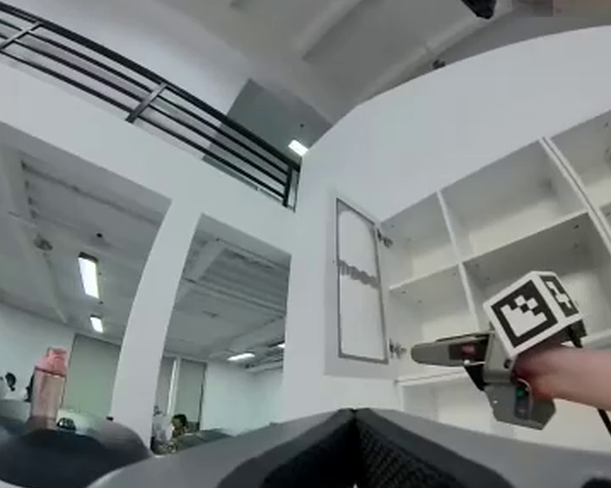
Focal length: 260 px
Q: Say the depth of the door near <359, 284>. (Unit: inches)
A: 31.2
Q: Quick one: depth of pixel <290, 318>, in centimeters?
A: 179.0
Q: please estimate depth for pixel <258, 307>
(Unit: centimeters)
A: 361.9
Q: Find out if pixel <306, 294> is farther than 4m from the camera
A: no
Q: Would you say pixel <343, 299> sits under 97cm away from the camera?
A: yes
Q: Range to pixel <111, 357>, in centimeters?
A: 486.0
